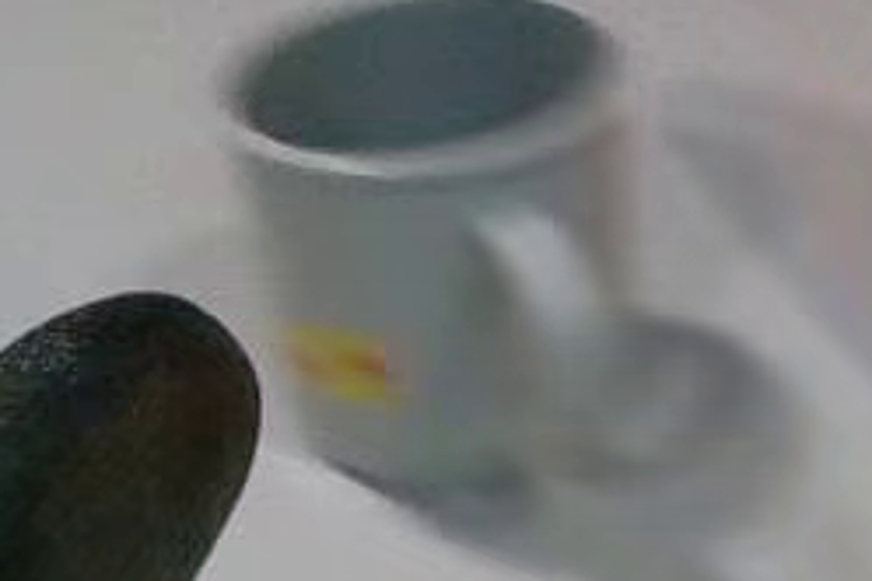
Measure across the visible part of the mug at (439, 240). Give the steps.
Physical size ≈ 7.1 cm
Edges: (264, 246), (621, 235)
Size in pixels = √((621 - 264)² + (246 - 235)²) = 357 px
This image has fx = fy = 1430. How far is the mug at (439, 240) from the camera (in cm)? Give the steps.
Depth = focal length × physical size / size in pixels = 1430 × 7.1 / 357 = 28.4 cm
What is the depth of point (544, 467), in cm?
30.4
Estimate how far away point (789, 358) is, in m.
0.328
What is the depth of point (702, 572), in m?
0.276
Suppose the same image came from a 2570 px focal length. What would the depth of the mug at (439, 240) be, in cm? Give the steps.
Depth = focal length × physical size / size in pixels = 2570 × 7.1 / 357 = 51.1 cm
